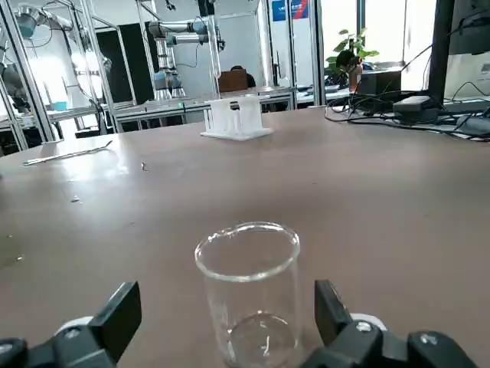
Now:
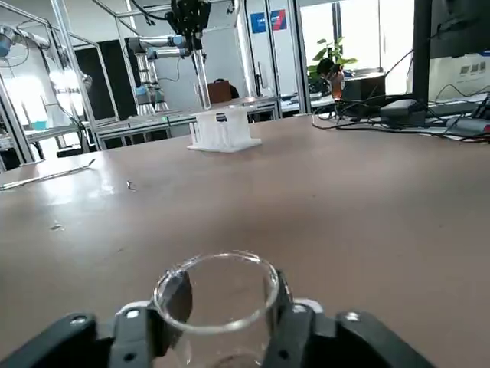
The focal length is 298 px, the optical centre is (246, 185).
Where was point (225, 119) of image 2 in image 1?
[238, 107]
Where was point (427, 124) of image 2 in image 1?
[439, 122]
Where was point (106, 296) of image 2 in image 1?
[118, 260]
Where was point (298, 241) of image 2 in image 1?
[294, 224]
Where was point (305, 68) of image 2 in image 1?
[322, 60]
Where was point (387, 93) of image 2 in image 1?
[403, 88]
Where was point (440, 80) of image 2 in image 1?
[460, 77]
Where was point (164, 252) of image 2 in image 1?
[172, 227]
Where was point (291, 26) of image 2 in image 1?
[310, 15]
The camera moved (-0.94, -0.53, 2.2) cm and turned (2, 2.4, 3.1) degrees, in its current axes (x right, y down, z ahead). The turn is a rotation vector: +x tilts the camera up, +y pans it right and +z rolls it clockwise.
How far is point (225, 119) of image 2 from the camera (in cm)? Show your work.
Same point in image 1: (238, 107)
Lens distortion: small
With the camera's turn undone = (238, 107) rotated by (-2, -2.4, -3.1) degrees = (222, 119)
Shift in x = 222 - 225 = -3 px, too small to triangulate
Estimated depth ≈ 72.8 cm
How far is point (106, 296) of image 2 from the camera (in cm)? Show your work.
Same point in image 1: (118, 260)
Lens distortion: small
With the camera's turn undone = (118, 260) rotated by (-2, -2.4, -3.1) degrees = (106, 280)
Shift in y = 280 - 296 = -16 px
Pixels from centre = 280 - 185 = 95 px
Depth = (focal length × move down - pixels from centre × move ahead) / shift = (298 × (-0.53) - 95 × 2.2) / (-16) = (-157.94 - 209) / (-16) = -366.94 / (-16) = 22.9 cm
